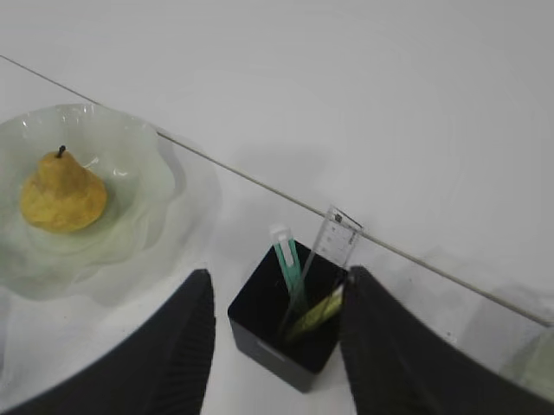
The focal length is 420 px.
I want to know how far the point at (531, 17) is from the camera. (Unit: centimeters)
63.1
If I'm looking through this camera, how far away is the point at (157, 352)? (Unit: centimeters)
7.7
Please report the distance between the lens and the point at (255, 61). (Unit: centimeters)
58.5
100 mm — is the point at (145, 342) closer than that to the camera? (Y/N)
Y.
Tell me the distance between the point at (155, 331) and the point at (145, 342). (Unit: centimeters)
0.4
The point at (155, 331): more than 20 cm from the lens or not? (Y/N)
N.
